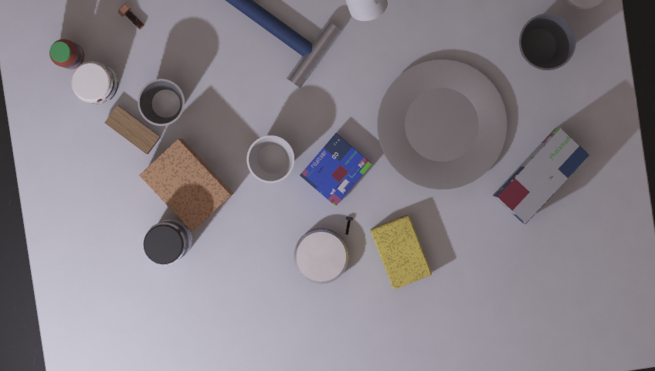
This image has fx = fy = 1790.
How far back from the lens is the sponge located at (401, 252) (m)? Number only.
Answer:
2.76
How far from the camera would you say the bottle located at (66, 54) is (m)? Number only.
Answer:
2.68
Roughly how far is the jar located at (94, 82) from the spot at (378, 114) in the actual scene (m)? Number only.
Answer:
0.44
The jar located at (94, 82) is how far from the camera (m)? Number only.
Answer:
2.70
